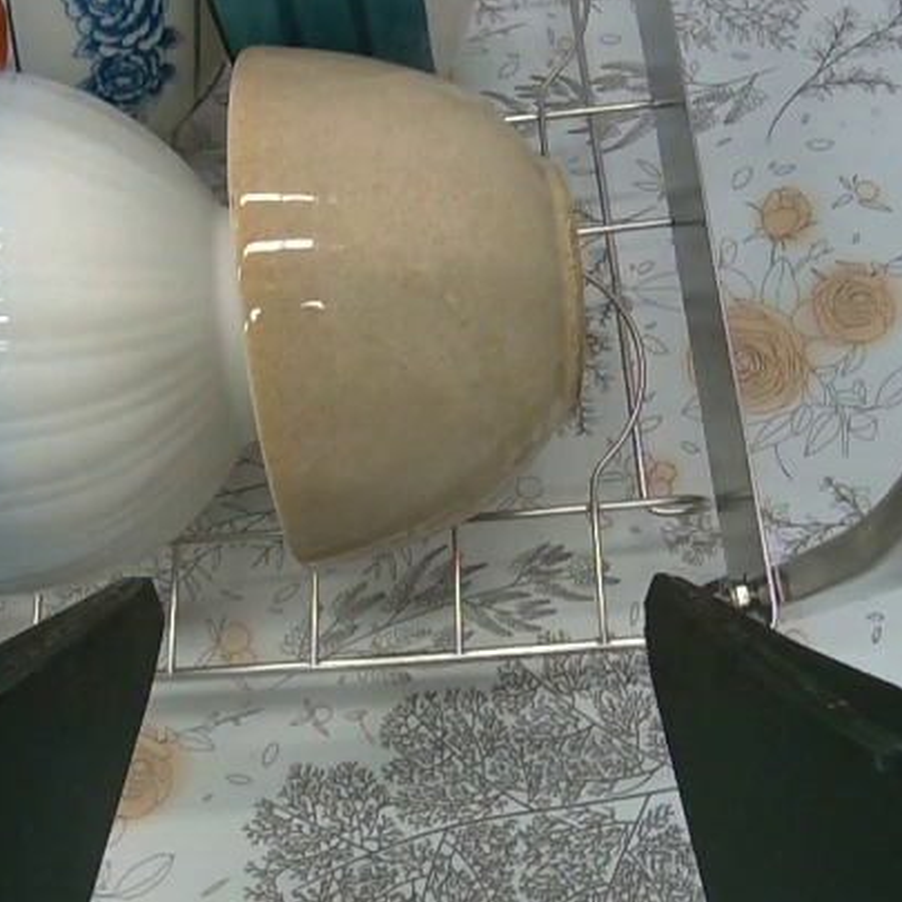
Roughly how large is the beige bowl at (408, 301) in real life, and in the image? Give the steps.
True size ≈ 9.4 cm
Edge pixels: (385, 62), (438, 527)
Apparent size = sqrt((438 - 385)^2 + (527 - 62)^2) = 468 px
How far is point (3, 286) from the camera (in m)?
0.15
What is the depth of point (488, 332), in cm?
16.0
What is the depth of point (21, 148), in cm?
16.0
